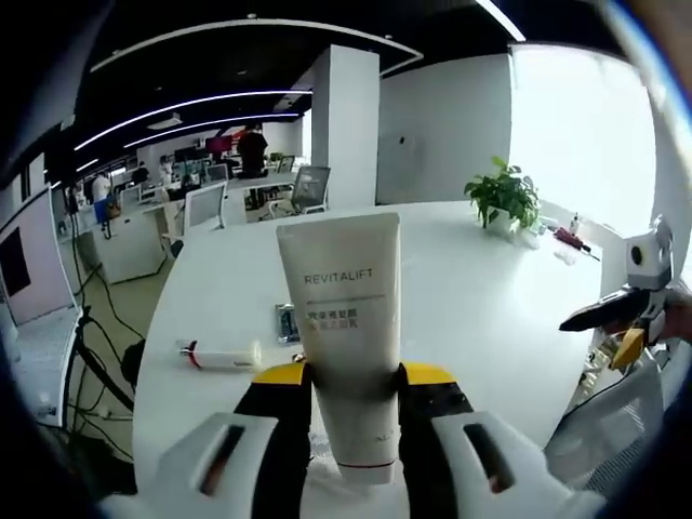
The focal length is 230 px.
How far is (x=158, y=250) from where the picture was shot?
6.246 ft

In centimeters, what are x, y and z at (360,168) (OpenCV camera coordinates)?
(13.8, -123.3, 289.9)

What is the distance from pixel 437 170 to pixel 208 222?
9.034ft

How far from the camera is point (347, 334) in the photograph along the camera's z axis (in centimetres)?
9.9

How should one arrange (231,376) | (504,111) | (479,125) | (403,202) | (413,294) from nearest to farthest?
1. (231,376)
2. (413,294)
3. (504,111)
4. (479,125)
5. (403,202)

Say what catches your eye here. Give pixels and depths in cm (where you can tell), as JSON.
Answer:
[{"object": "red band", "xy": [191, 355]}, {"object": "white bench", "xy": [477, 304], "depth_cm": 47.1}, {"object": "potted plant", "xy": [502, 199], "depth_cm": 78.9}, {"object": "white REVITALIFT tube", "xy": [345, 323], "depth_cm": 9.9}, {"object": "small flat packet", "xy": [285, 322], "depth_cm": 42.1}]

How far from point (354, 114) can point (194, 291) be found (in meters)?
2.831

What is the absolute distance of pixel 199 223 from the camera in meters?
1.449

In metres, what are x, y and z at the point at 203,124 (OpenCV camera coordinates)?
(-3.515, -3.238, 3.919)

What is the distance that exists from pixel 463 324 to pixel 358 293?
40.7 centimetres

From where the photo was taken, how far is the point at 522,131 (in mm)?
1597

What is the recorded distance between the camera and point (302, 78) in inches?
141.47

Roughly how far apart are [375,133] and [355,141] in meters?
0.334

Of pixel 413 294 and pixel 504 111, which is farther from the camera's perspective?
pixel 504 111

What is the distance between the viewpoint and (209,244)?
767mm

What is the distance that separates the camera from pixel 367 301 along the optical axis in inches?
3.94

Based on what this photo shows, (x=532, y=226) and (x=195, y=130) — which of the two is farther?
(x=195, y=130)

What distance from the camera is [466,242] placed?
0.810m
